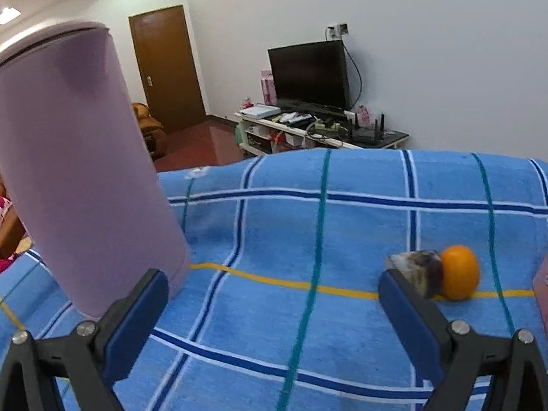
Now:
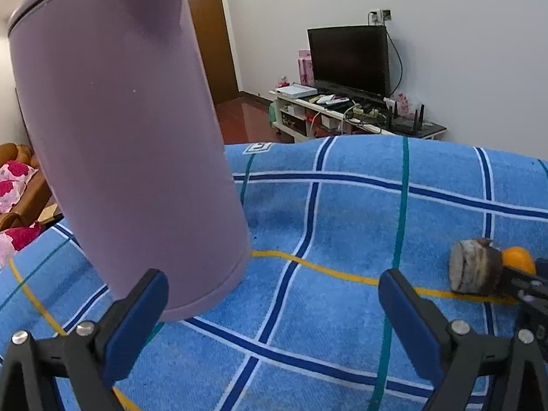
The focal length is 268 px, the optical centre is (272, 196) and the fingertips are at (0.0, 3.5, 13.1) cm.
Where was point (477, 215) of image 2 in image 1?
[400, 213]
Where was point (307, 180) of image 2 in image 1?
[236, 198]
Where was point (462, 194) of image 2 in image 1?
[383, 195]
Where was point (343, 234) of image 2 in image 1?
[267, 243]
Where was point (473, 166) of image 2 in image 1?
[396, 168]
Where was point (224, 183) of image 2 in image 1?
[161, 206]
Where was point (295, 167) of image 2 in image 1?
[225, 186]
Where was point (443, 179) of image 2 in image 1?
[363, 183]
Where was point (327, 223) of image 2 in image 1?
[254, 234]
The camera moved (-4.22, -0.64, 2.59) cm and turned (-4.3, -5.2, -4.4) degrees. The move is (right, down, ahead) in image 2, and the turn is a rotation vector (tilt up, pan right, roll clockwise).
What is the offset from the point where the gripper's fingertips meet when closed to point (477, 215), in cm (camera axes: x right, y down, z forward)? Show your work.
In image 1: (400, 213)
Lens distortion: too large to triangulate
Depth by eye ~ 16.8 cm
Right of the camera ~ 16.5 cm
Down from the camera ~ 1.5 cm
Offset = (right, down, depth) - fingertips = (16.5, 1.5, 16.8) - (0.0, 3.5, 13.1) = (16.5, -2.0, 3.7) cm
If I closed now, would that point be between the fingertips? no
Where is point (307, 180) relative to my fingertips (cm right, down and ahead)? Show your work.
In image 1: (236, 198)
Lens distortion: small
Corrected for the turn = (236, 198) rotated by (4.3, 5.2, 4.4) degrees = (261, 176)
Parallax in x = 261 - 307 = -46 px
Pixels from centre = 261 - 272 = -11 px
Depth = (focal length * move right - pixels from centre * move ahead) / parallax = (268 * (-4.22) - (-11) * 2.59) / (-46) = (-1130.96 - (-28.49)) / (-46) = -1102.47 / (-46) = 24.0 cm
Right of the camera = (x - centre x) * depth / focal length = (307 - 272) * 24.0 / 268 = 3.1 cm
Down from the camera = (y - centre y) * depth / focal length = (180 - 196) * 24.0 / 268 = -1.4 cm
Offset = (right, down, depth) - fingertips = (3.1, -1.4, 24.0) - (0.0, 3.5, 13.1) = (3.1, -4.9, 10.9) cm
If I closed now, would that point be between the fingertips? no
